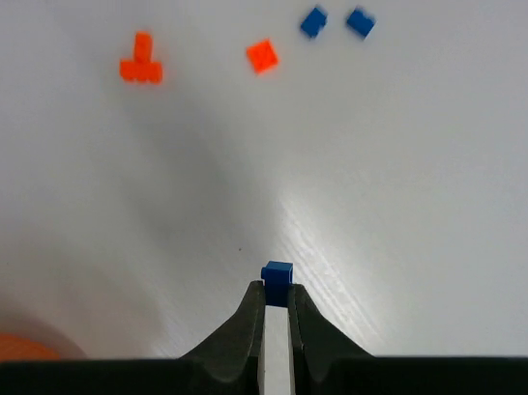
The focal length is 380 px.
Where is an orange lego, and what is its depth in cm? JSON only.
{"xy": [261, 55], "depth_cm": 23.8}
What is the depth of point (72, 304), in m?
0.246
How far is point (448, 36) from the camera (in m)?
0.249
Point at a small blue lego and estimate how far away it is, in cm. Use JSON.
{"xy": [314, 21], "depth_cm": 23.5}
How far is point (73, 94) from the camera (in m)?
0.232
